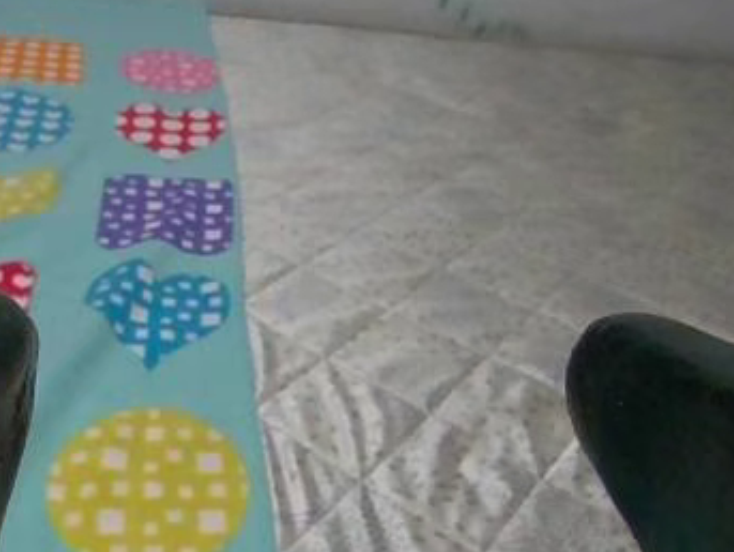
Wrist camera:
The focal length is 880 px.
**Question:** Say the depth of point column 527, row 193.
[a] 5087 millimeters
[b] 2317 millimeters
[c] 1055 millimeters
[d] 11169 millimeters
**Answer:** c

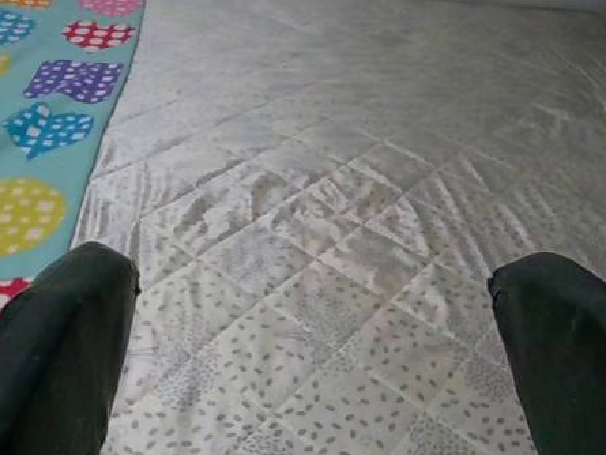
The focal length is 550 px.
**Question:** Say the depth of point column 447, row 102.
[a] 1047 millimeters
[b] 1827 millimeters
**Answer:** a

